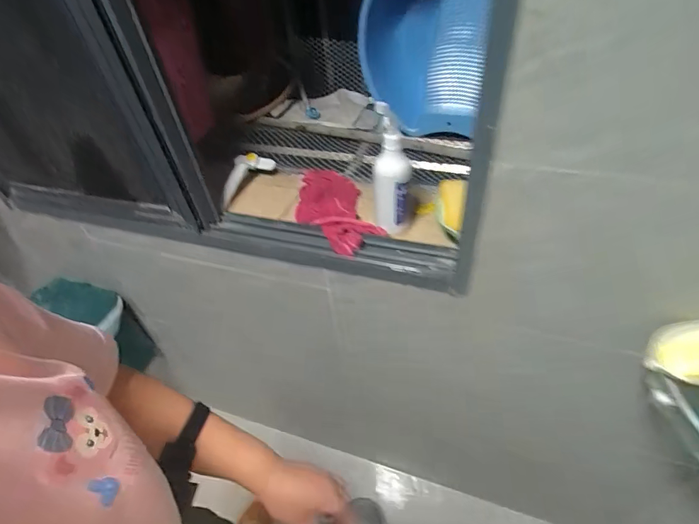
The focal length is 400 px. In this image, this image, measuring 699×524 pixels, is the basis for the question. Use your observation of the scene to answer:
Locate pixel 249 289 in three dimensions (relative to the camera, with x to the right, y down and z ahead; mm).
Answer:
(-212, 58, 853)

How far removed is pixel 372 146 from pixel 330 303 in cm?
45.1

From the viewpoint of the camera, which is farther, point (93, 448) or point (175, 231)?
point (175, 231)

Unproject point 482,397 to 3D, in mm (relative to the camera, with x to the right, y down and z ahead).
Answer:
(281, 286, 849)

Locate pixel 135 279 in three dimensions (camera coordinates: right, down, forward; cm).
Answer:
(-53.2, 4.3, 99.5)

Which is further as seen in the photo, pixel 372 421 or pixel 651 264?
pixel 372 421

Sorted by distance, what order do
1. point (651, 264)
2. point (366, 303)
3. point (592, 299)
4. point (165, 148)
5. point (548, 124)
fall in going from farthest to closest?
point (366, 303)
point (165, 148)
point (592, 299)
point (651, 264)
point (548, 124)

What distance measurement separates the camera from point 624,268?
0.526m

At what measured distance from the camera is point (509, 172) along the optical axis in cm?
48.3

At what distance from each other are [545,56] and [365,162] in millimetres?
631

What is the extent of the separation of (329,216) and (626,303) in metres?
0.482

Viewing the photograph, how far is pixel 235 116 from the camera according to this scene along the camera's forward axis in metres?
1.122

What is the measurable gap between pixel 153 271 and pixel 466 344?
2.359 ft

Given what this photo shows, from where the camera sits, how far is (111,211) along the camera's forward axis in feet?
2.666

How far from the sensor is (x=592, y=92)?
0.386m

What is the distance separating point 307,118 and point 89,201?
599 mm

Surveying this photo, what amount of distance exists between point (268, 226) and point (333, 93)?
599mm

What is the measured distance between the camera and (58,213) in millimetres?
874

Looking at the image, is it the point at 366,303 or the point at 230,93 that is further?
the point at 230,93

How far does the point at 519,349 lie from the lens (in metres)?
0.700

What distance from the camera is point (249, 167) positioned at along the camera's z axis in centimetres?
91.8

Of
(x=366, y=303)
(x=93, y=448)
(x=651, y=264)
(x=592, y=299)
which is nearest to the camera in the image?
(x=93, y=448)

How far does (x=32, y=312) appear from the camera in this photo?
0.314 metres
